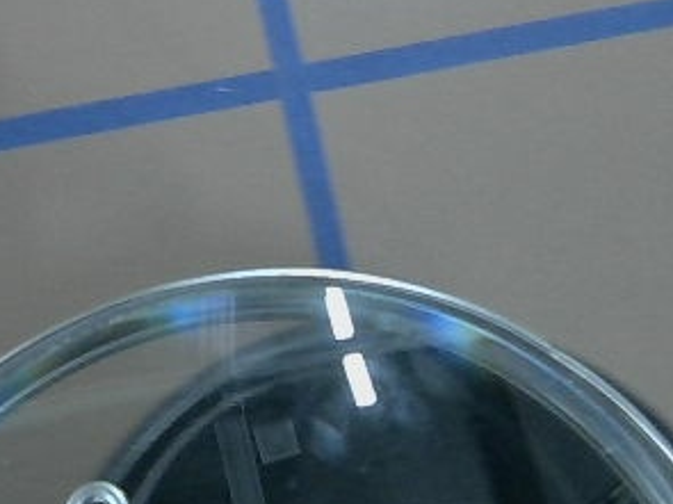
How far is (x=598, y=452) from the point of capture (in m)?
0.239

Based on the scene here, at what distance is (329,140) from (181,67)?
55 mm

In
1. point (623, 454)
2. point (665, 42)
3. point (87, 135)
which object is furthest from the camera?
point (665, 42)

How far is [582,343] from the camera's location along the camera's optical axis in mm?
352

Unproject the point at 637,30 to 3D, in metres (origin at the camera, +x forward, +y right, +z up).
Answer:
(0.365, 0.100, 0.074)

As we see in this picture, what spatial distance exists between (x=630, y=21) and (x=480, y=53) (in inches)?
2.07

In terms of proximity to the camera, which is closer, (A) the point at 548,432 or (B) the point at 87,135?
(A) the point at 548,432

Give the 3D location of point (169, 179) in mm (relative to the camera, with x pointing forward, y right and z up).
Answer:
(341, -54, 24)

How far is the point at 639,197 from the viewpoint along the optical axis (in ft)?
1.177

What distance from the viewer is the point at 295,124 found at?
348mm

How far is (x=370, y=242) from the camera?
34.7 cm

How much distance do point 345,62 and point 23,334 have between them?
137 millimetres

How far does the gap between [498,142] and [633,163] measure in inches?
1.77

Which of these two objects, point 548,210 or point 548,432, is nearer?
point 548,432

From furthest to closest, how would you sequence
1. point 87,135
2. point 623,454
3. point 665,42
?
1. point 665,42
2. point 87,135
3. point 623,454

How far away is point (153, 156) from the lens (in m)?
0.341

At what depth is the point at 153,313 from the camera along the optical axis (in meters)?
0.225

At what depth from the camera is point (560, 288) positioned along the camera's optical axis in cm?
35.2

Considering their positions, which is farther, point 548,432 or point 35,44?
point 35,44

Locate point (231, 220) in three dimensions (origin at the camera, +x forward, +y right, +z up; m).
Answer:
(0.342, -0.034, 0.010)

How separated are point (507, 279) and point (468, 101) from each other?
2.37 inches

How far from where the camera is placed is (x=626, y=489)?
0.238m

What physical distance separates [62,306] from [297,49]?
0.114 meters
